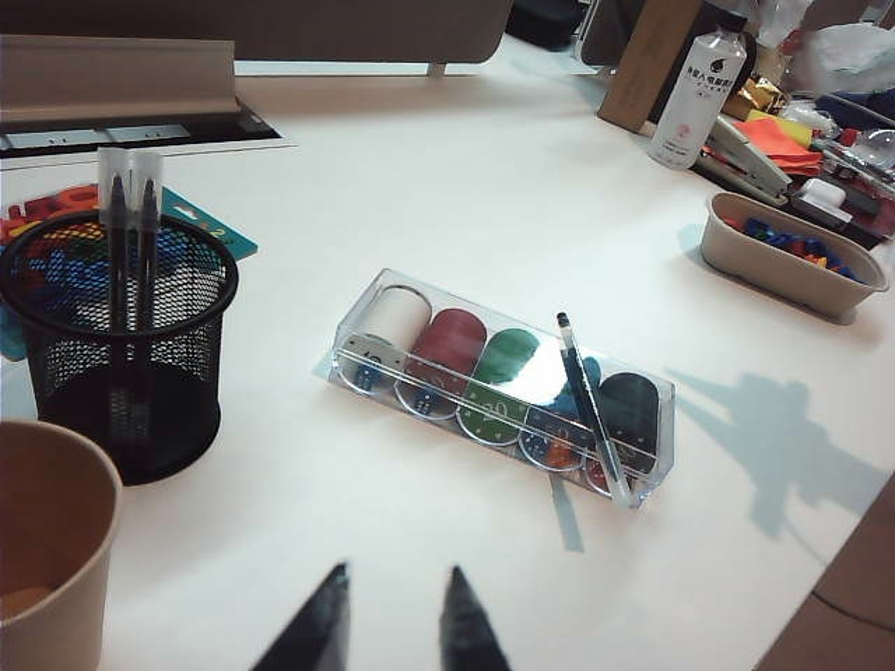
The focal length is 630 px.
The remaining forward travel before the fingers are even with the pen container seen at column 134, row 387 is 15.7 centimetres.
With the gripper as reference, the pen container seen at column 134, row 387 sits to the left.
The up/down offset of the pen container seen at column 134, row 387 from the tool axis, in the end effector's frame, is 6.8 centimetres down.
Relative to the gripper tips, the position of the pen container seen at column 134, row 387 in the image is higher.
